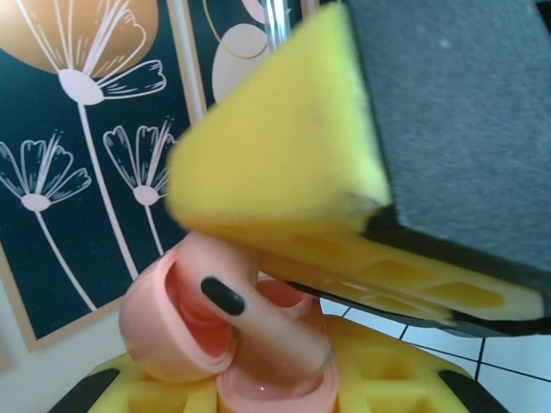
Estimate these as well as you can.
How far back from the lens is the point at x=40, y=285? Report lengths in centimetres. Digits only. 41.9
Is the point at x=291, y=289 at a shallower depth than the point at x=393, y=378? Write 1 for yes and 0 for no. 0
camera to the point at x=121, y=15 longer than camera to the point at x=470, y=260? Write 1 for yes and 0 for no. 1
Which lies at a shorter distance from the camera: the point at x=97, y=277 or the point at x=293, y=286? point at x=293, y=286
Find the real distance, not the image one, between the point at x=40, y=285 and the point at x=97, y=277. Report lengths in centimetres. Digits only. 7.0
